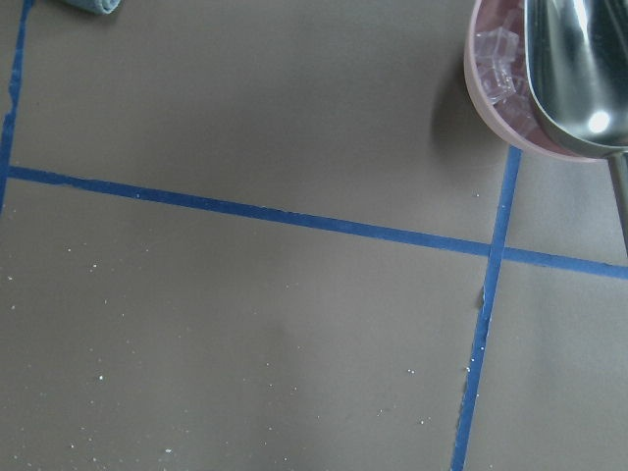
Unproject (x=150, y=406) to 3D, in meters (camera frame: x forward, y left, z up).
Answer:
(0.366, 0.133, -0.139)

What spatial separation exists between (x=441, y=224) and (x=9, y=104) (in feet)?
1.173

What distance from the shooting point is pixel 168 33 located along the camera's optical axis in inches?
14.10

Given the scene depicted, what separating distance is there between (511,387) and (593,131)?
8.00 inches

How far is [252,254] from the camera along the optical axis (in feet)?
1.184

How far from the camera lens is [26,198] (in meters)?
0.364

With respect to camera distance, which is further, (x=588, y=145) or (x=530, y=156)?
(x=530, y=156)

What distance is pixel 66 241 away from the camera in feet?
1.194

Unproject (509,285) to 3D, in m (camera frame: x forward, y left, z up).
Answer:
(0.357, -0.153, -0.040)

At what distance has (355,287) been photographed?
359 millimetres

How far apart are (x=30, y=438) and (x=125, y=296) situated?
0.141 m

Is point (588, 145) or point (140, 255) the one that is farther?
point (140, 255)

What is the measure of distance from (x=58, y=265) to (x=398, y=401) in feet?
0.964

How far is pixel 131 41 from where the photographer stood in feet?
1.178

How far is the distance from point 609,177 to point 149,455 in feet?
1.401

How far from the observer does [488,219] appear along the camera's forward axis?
0.356 meters

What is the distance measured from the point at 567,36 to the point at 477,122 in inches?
3.49

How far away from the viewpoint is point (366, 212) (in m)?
0.358

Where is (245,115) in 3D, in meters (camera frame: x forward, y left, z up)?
(0.358, 0.055, 0.094)

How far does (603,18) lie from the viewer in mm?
274

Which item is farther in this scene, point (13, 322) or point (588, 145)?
point (13, 322)
